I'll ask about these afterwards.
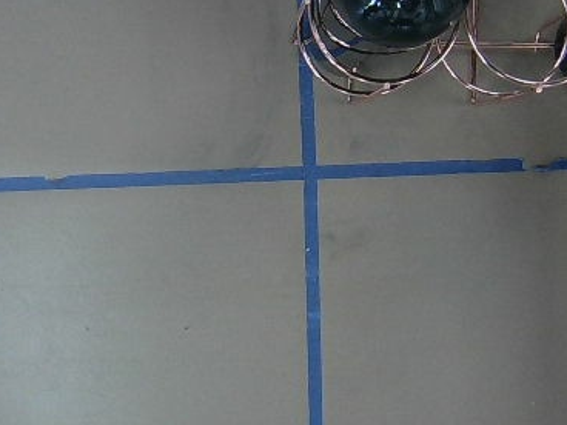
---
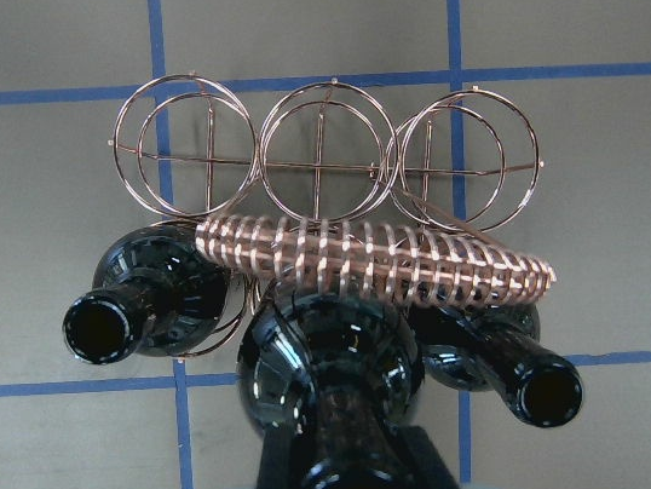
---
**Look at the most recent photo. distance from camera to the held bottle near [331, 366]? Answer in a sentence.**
The held bottle near [331, 366] is at a depth of 0.181 m.

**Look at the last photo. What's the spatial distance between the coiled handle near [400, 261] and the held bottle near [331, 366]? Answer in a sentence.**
The coiled handle near [400, 261] and the held bottle near [331, 366] are 0.059 m apart.

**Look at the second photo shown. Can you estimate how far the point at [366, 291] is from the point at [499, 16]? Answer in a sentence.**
The point at [366, 291] lies at a distance from the point at [499, 16] of about 0.390 m.

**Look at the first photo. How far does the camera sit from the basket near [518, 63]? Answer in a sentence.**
The distance between the lens and the basket near [518, 63] is 0.517 m.

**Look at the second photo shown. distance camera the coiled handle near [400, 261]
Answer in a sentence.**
Judging by eye, the coiled handle near [400, 261] is 0.137 m from the camera.

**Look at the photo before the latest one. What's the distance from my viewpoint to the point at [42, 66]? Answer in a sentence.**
The distance between the lens and the point at [42, 66] is 0.496 m.

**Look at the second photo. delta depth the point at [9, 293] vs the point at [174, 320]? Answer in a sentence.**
Relative to the point at [174, 320], the point at [9, 293] is further back by 0.181 m.

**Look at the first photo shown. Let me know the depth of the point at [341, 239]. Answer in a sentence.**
The z-distance from the camera to the point at [341, 239] is 0.517 m.

